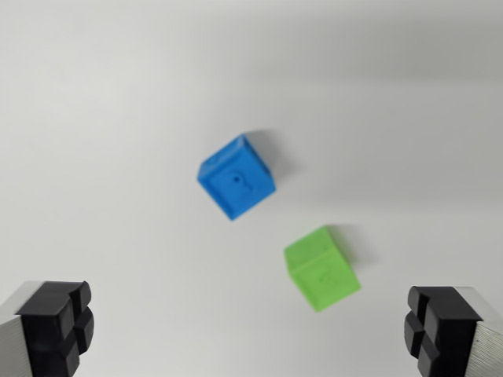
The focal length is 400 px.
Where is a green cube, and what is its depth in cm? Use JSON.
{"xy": [322, 269], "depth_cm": 39.7}
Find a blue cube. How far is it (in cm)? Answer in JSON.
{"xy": [236, 177], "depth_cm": 36.2}
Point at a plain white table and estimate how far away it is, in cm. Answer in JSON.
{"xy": [102, 141], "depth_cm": 39.7}
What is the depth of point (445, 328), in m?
0.090
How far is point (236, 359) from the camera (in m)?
0.493
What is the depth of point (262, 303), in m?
0.467
